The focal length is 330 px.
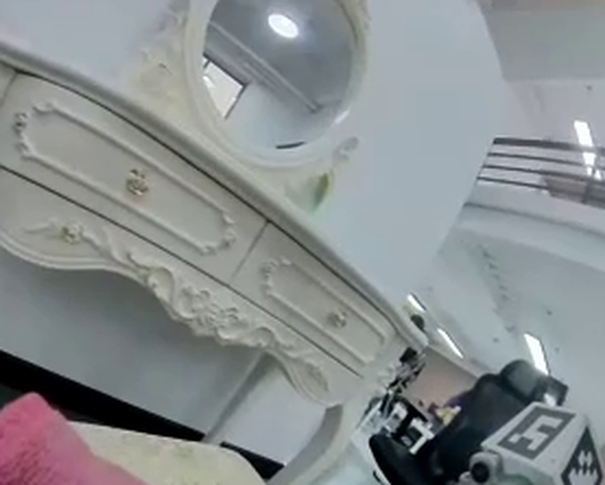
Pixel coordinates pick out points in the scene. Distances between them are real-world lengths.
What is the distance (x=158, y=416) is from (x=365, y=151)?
1112mm

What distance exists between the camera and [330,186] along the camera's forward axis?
1.035 meters

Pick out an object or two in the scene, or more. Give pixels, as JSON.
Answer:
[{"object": "round mirror", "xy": [278, 36]}]

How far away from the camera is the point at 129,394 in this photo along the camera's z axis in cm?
85.5

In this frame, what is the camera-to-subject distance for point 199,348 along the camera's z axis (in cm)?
96.5

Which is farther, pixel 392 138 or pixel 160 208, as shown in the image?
pixel 392 138

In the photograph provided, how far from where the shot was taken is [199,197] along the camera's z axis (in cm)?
47.4

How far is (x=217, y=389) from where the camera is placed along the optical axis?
1.018 meters

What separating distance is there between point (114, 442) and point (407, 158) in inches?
50.73

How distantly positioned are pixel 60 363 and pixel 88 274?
0.976 feet

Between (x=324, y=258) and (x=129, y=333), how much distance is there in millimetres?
610

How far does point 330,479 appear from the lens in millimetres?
1691

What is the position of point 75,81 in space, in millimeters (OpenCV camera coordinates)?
(-245, -219, 345)

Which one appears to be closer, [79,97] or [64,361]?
[79,97]

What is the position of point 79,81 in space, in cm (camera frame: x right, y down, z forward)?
(-24.0, -21.8, 34.8)

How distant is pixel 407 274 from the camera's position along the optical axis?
4.652ft

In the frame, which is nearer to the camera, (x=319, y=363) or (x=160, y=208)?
(x=160, y=208)

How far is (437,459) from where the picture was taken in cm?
148.7
